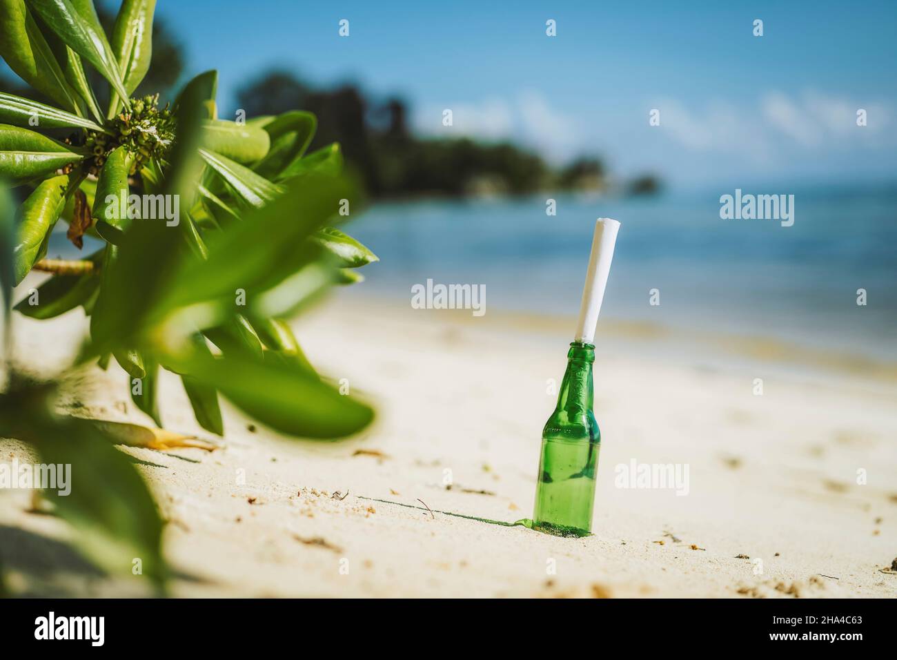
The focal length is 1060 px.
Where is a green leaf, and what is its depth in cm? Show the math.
Position in the image: (148, 248)
Opposite edges: (103, 352), (196, 88)
Size in the image = sqrt((196 - 103)^2 + (352 - 88)^2) = 280 px
True size: about 16.6 cm
Depth = focal length * true size / size in the image = 1060 * 16.6 / 280 = 62.8 cm
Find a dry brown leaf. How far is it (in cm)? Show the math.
Position in the image: (150, 436)
Opposite edges: (90, 420), (217, 447)
Size in the image = sqrt((217 - 90)^2 + (447 - 420)^2) = 130 px
True size: about 14.1 cm
Depth = focal length * true size / size in the image = 1060 * 14.1 / 130 = 115.0 cm
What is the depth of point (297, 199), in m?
0.63
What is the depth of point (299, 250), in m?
0.64
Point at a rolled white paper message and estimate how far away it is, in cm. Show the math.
Position in the image: (597, 277)
Opposite edges: (583, 342), (608, 217)
Size in the image = sqrt((608 - 583)^2 + (342 - 217)^2) = 127 px
True size: about 12.6 cm
Depth = focal length * true size / size in the image = 1060 * 12.6 / 127 = 105.2 cm
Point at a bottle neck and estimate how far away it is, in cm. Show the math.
Position in the image: (577, 380)
Opposite edges: (573, 414), (582, 343)
Size in the image = sqrt((582 - 573)^2 + (414 - 343)^2) = 72 px
True size: about 7.0 cm
Depth = focal length * true size / size in the image = 1060 * 7.0 / 72 = 103.1 cm
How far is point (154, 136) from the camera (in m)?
1.03
